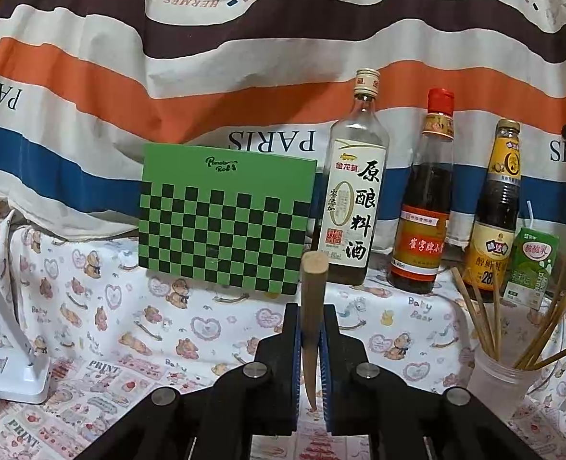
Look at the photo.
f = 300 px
3D distance between pixel [441, 313] and pixel [395, 31] (m) = 0.37
distance camera to pixel [112, 48] (m) = 0.28
pixel [395, 31] depth estimate (m) = 0.31
